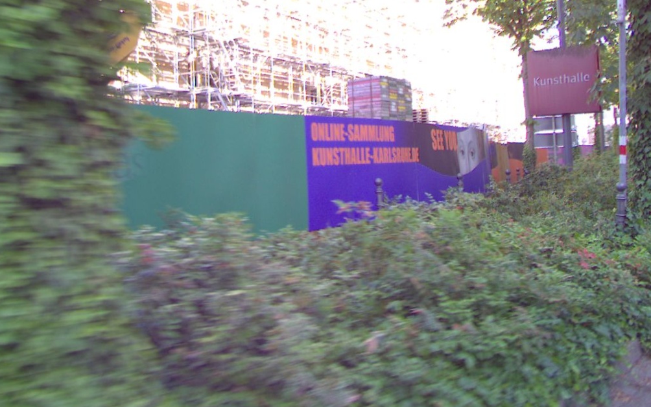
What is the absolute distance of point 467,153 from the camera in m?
13.0

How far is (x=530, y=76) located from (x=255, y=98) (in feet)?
44.7

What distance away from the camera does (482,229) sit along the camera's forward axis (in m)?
7.26

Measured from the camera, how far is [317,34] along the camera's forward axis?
111 ft

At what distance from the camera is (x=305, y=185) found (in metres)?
8.23

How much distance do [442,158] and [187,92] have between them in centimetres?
1342

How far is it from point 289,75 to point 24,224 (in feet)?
77.4

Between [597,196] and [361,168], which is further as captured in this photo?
[597,196]

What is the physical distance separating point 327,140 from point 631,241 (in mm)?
3741

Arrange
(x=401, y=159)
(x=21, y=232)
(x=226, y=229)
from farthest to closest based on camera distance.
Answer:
(x=401, y=159) → (x=226, y=229) → (x=21, y=232)

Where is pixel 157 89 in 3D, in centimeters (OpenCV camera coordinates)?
(-574, -373, 2133)

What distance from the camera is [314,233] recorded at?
843cm

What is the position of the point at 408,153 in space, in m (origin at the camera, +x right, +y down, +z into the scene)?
(1.33, -0.78, 10.47)

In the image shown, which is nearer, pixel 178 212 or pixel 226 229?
pixel 178 212

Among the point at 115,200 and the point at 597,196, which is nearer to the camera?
the point at 115,200

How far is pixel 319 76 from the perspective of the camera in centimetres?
3015

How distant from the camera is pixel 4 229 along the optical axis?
16.2ft

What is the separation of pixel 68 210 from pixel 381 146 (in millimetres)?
5335

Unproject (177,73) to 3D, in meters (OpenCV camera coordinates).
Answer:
(-5.09, -4.28, 21.53)

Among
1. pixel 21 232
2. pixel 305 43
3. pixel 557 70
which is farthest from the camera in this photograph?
pixel 305 43

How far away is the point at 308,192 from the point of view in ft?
27.2

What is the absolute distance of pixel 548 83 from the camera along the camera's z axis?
14365 mm

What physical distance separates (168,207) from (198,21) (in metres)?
20.4
